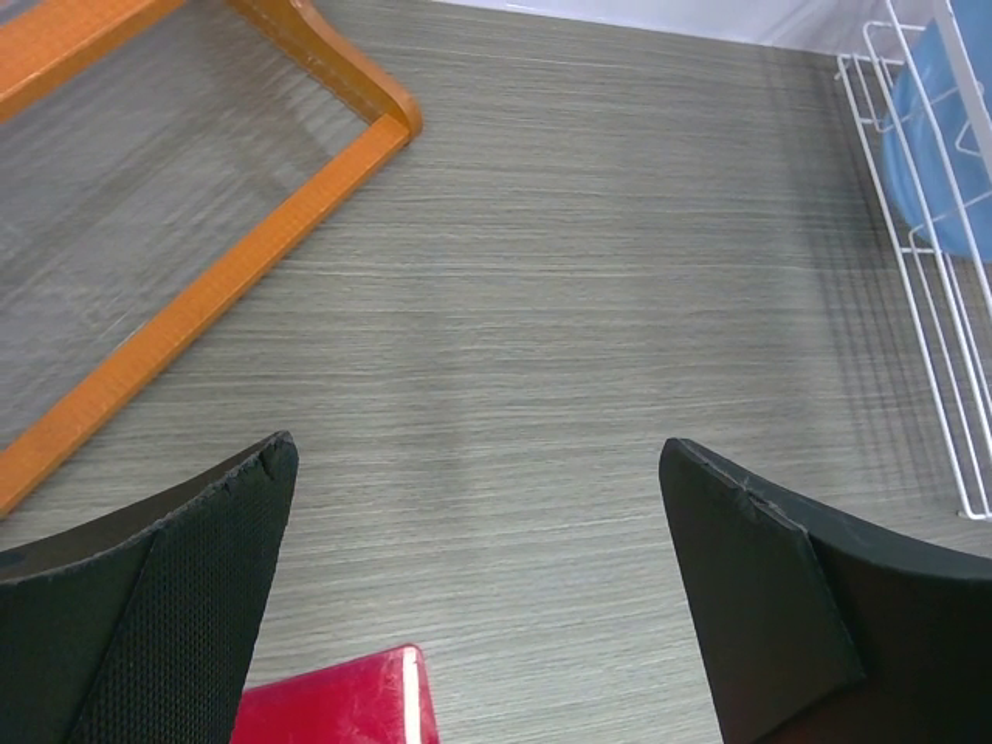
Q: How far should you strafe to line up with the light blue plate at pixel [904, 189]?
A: right by 30.1cm
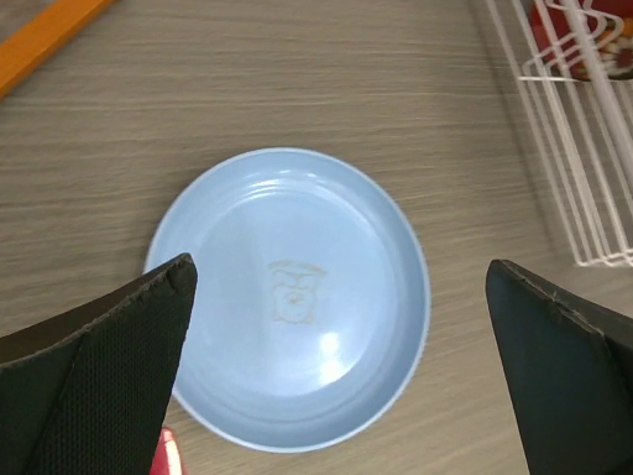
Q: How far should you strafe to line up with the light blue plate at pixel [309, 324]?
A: left by 2.8cm
